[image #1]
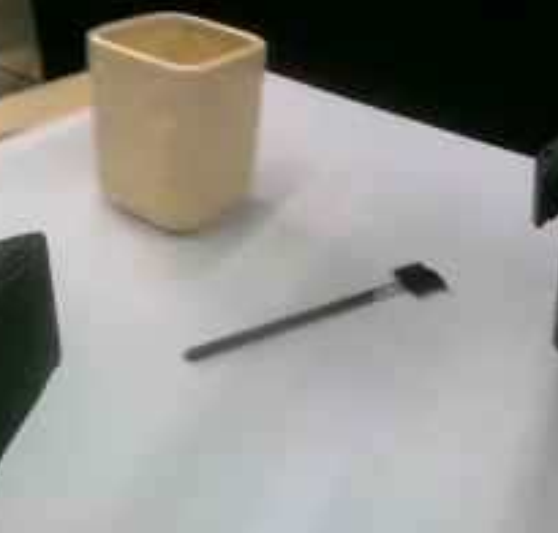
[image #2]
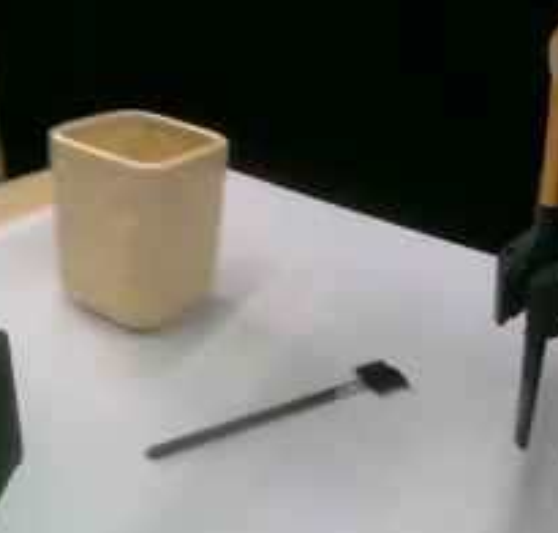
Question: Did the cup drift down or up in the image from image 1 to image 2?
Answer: down

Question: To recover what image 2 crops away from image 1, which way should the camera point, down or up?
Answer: down

